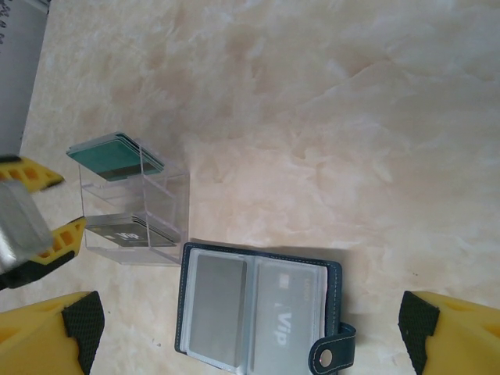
Input: Would a move to the left bring the gripper in line with the plain grey card at (219, 308)? Write 1 for yes and 0 for no.
Output: 1
Input: How far above or below the gripper's pointing line is the plain grey card at (219, 308) in the wrist camera image? (in cm) Roughly is fine.
Output: down by 13cm
Input: How much reach is still needed along the approach axis to get level with the plain grey card at (219, 308)? (in cm) Roughly is fine.
Output: approximately 13cm
